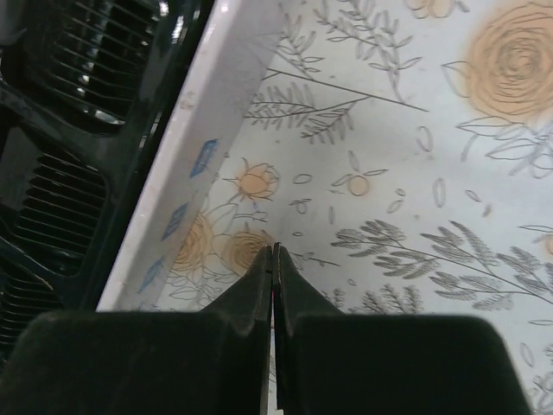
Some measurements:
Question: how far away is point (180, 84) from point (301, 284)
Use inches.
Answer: 2.7

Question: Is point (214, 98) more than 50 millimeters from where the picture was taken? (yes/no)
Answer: yes

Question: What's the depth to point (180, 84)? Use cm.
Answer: 9.9

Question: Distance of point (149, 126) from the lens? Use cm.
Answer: 10.6

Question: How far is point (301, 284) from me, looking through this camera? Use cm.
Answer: 10.0

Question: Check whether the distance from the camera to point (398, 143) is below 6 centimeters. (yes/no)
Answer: no

